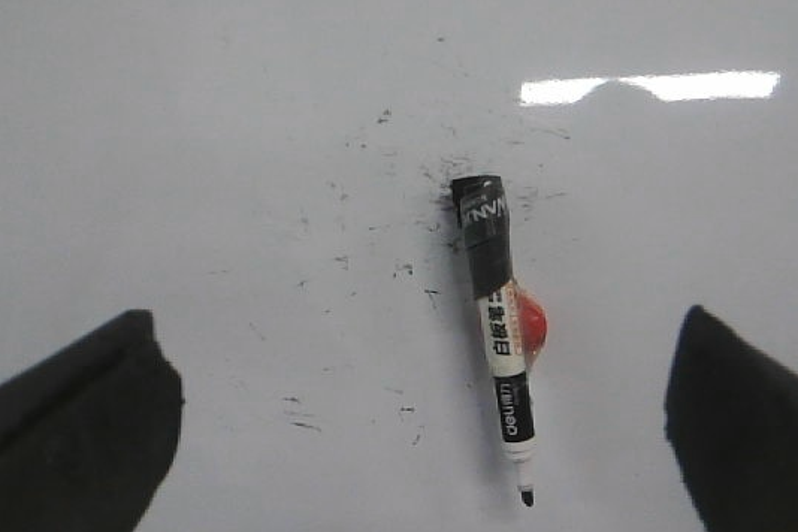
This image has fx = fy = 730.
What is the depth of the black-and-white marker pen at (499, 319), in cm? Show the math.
Real span ≈ 14.2 cm
Edge pixels: (475, 177), (532, 504)
Span in the image = √((532 - 475)² + (504 - 177)²) = 332 px
Distance from the camera = focal length × real span / span in the image = 730 × 14.2 / 332 = 31.2 cm
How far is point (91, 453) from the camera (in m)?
0.089
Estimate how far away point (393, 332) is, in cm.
32.6
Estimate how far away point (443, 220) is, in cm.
32.1
